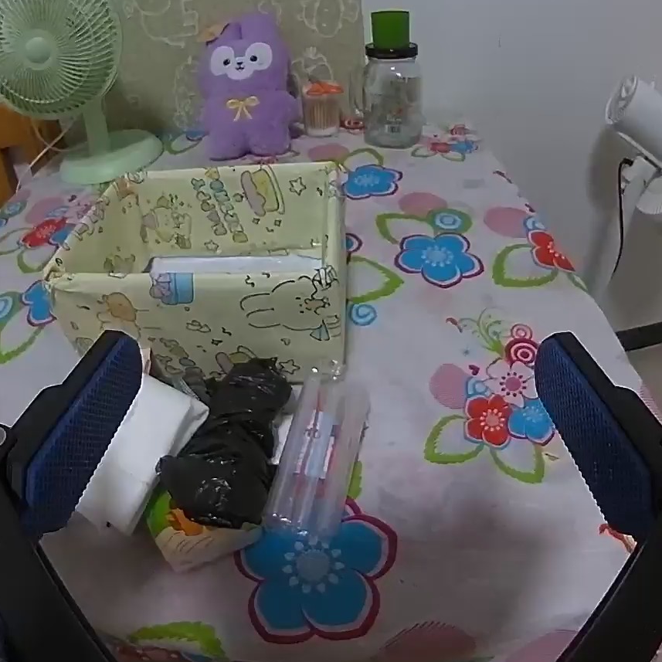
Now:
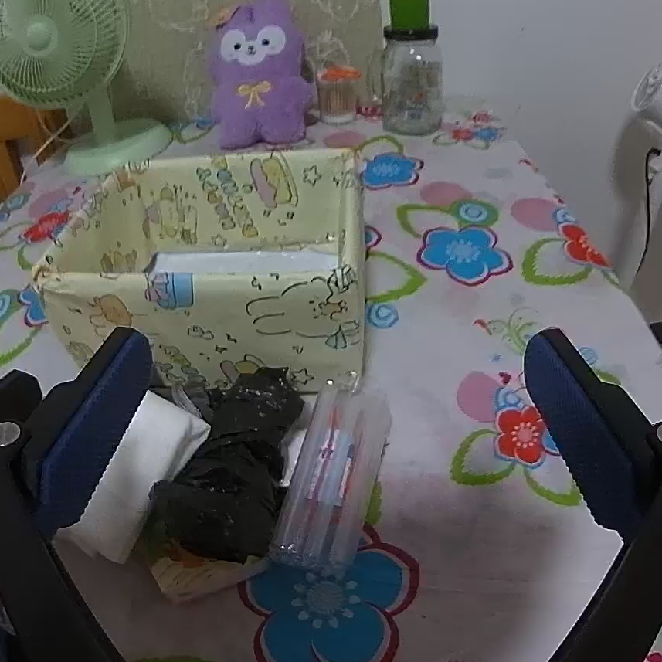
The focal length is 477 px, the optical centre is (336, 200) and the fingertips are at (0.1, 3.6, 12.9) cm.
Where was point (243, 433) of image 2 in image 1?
[238, 414]
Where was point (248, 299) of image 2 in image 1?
[242, 295]
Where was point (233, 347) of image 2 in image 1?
[228, 339]
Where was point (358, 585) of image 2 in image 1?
[341, 552]
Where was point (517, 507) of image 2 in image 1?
[486, 484]
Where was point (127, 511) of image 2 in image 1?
[135, 484]
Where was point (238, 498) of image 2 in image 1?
[235, 469]
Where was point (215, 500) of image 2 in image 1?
[214, 472]
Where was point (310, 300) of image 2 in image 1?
[296, 297]
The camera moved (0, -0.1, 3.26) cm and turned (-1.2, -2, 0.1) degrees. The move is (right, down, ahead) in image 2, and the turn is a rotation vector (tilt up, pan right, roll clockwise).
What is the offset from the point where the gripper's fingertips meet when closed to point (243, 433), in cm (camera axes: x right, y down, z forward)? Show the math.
Same point in image 1: (238, 414)
Lens distortion: too large to triangulate
Depth: about 20.3 cm
Right of the camera: about -4.4 cm
Down from the camera: about 11.0 cm
From the fingertips = (right, down, depth) - fingertips = (-4.4, 11.0, 20.3) - (0.1, 3.6, 12.9) = (-4.5, 7.4, 7.4) cm
Would the fingertips close on that exact spot? no
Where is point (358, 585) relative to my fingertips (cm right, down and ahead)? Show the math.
Same point in image 1: (341, 552)
Lens distortion: too large to triangulate
Depth: about 17.0 cm
Right of the camera: about 1.0 cm
Down from the camera: about 18.1 cm
From the fingertips = (right, down, depth) - fingertips = (1.0, 18.1, 17.0) - (0.1, 3.6, 12.9) = (0.9, 14.5, 4.1) cm
Would the fingertips close on that exact spot? no
